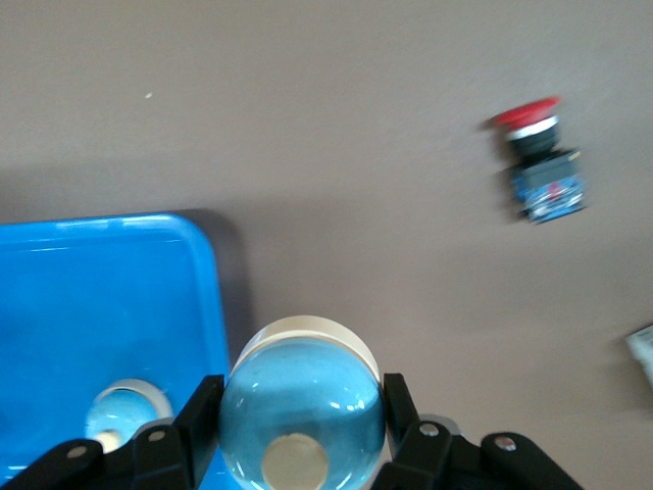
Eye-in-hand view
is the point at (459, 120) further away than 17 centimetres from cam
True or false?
true
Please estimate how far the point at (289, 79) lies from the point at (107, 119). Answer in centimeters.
14.5 centimetres
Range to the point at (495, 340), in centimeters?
31.3 centimetres
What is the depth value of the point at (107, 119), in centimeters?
30.3 centimetres
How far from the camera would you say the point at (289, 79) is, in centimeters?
28.8 centimetres
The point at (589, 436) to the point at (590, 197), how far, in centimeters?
19.7 centimetres
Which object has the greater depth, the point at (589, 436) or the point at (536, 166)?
the point at (589, 436)
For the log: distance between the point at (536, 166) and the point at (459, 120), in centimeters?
6.3 centimetres
